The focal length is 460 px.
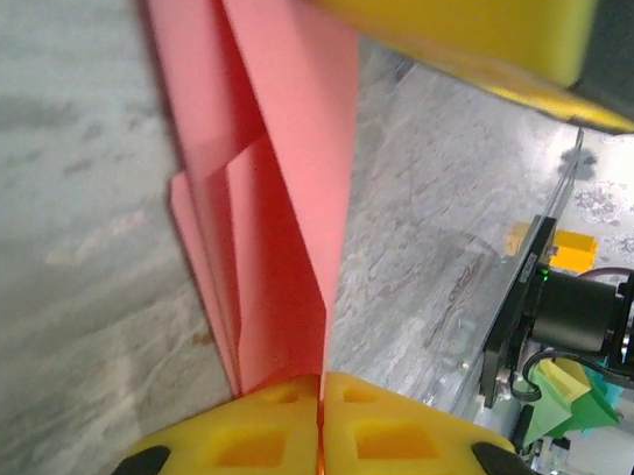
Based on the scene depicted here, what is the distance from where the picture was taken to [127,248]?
0.057 metres

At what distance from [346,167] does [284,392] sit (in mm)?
42

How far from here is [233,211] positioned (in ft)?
0.223

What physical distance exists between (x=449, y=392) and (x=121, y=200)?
0.754 ft

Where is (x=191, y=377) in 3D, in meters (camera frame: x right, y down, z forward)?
(-0.020, 0.022, 0.072)

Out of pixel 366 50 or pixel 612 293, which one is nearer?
pixel 366 50

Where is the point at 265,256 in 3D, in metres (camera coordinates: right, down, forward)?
(-0.009, 0.003, 0.075)

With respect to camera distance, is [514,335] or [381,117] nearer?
[381,117]

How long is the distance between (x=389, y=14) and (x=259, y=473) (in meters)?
0.062

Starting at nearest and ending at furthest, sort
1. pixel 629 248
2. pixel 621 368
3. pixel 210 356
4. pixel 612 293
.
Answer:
pixel 210 356, pixel 621 368, pixel 612 293, pixel 629 248

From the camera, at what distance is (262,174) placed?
7.0 cm

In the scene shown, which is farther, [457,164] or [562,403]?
[562,403]

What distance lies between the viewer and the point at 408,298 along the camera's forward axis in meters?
0.152

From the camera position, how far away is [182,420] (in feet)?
0.237

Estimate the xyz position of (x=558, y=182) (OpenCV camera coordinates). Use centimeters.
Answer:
(24.6, -5.7, 46.4)

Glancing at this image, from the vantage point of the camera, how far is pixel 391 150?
0.115 meters

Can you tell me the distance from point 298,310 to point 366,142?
4.2 centimetres

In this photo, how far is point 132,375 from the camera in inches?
2.45

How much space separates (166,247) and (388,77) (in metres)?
0.068

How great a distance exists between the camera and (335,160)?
0.079 metres

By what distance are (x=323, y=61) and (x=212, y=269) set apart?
3.7 centimetres

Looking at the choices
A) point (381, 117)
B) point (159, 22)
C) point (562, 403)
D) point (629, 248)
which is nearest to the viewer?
point (159, 22)

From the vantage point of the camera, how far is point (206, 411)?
75 millimetres
